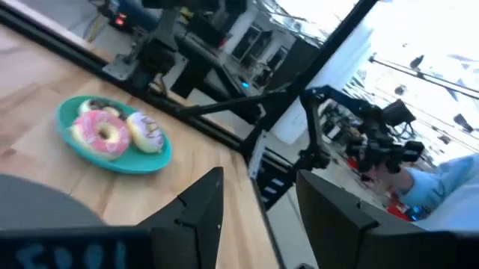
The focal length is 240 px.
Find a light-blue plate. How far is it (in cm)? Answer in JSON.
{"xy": [137, 161], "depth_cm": 40.7}
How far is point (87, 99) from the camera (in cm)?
41.9
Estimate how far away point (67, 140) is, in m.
0.334
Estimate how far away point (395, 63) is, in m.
3.235
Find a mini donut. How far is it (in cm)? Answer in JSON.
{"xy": [93, 104], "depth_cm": 41.9}
